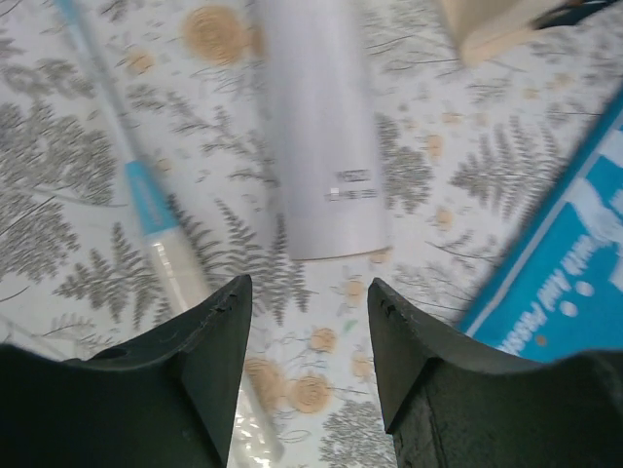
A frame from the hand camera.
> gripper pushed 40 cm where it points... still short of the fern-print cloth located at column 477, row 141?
No.
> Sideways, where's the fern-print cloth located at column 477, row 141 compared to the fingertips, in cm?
13.7 cm right.
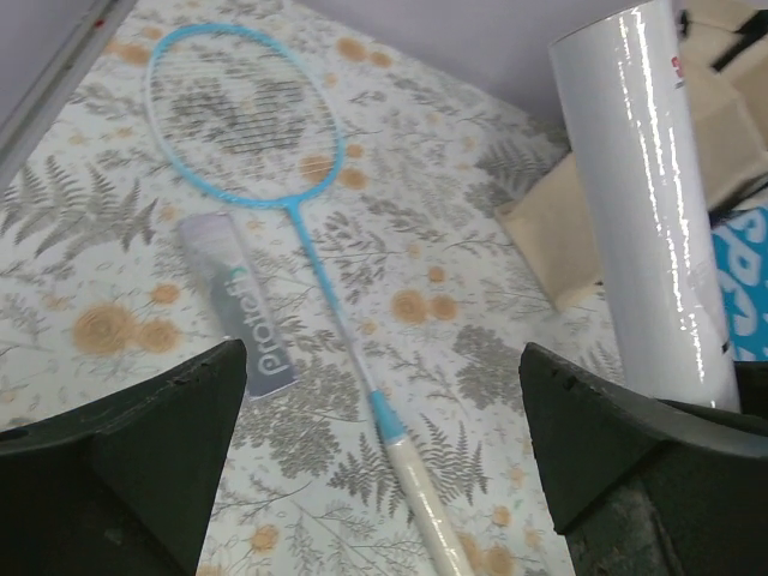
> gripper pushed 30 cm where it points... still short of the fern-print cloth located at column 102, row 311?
No.
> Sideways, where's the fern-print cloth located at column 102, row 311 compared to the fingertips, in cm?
23.5 cm left.
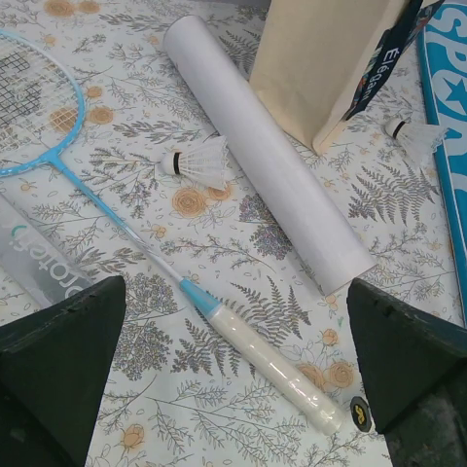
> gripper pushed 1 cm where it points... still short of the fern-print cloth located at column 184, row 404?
Yes.
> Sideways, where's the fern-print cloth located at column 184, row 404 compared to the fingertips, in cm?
5.0 cm left.
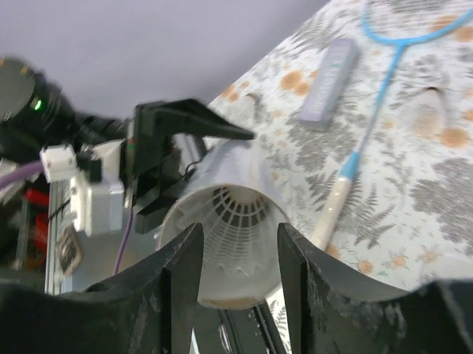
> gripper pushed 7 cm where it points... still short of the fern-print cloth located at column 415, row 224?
Yes.
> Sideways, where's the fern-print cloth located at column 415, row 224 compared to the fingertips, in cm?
22.9 cm right.
